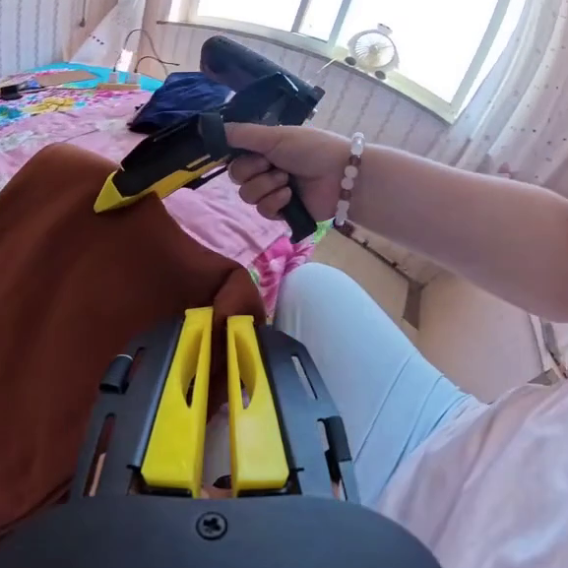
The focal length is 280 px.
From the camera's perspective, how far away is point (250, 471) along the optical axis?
2.29 inches

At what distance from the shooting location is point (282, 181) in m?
0.204

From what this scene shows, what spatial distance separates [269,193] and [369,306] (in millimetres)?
253

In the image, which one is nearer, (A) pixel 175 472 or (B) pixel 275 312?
(A) pixel 175 472

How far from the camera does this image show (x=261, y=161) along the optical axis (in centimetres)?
19.6

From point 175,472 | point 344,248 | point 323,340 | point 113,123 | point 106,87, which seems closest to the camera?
point 175,472

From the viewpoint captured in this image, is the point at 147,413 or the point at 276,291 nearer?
the point at 147,413

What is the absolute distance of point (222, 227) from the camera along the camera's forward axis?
461 millimetres

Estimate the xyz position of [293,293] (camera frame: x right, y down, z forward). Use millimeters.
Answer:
(17, 16, 466)

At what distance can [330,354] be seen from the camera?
355 millimetres

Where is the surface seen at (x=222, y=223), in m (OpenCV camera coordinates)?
(-0.102, -0.104, 0.465)

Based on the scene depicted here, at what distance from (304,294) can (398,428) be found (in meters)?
0.249

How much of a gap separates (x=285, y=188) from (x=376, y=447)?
260 mm

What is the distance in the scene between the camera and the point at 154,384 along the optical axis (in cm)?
7.4

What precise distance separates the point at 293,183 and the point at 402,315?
1.512m

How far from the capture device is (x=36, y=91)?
70.3 cm

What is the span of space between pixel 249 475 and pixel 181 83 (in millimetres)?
972

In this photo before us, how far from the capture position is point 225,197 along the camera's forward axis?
52.4 cm

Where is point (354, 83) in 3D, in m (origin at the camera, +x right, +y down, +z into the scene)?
(0.435, -1.082, 1.298)

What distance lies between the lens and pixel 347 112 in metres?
1.411

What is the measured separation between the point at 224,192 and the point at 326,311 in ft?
1.032

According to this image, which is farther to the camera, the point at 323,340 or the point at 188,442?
the point at 323,340

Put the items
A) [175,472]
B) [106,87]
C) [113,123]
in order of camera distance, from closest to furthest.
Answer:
[175,472] → [113,123] → [106,87]
